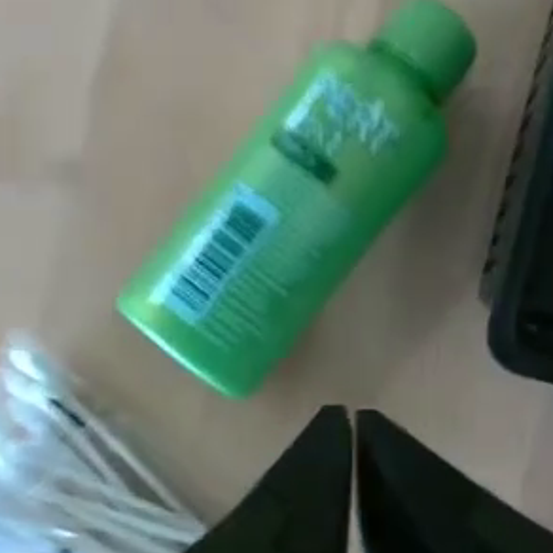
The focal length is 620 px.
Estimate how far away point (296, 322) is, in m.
0.14
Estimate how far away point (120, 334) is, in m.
0.16
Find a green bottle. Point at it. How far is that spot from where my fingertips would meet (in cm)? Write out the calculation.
Where the fingertips would meet: pixel (354, 447), depth ≈ 11.0 cm
Green bottle: pixel (292, 203), depth ≈ 13.1 cm
Ahead = object depth - fingertip depth = 13.1 - 11.0 = 2.1 cm
Right of the fingertips ≈ -1.1 cm
Down from the fingertips ≈ -4.8 cm
Total distance = √(ahead² + right² + down²) = √(2.1² + (-1.1)² + (-4.8)²) = 5.4 cm
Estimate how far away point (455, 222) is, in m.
0.16
